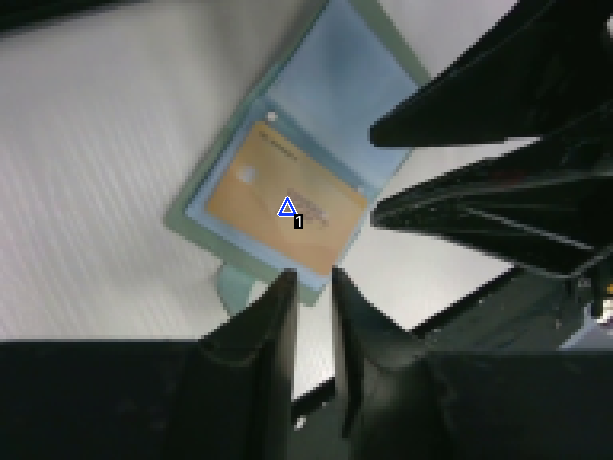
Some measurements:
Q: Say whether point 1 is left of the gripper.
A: Yes.
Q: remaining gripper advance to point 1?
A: 6.3 centimetres from the fingertips.
